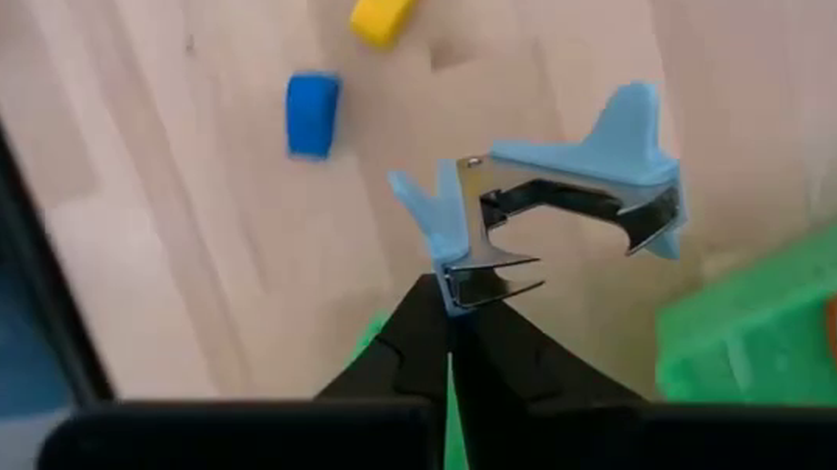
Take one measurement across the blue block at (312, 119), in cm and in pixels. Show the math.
Physical size ≈ 3.8 cm
Endpoints: (312, 72), (312, 159)
Size in the image = 159 − 72 = 87 px
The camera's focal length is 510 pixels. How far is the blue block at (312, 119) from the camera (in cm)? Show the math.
Depth = focal length × physical size ÷ size in the image = 510 × 3.8 ÷ 87 = 22.3 cm
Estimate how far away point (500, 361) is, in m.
0.069
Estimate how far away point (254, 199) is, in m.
0.253
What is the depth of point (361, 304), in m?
0.257
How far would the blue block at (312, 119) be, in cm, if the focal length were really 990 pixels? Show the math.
Depth = focal length × physical size ÷ size in the image = 990 × 3.8 ÷ 87 = 43.2 cm
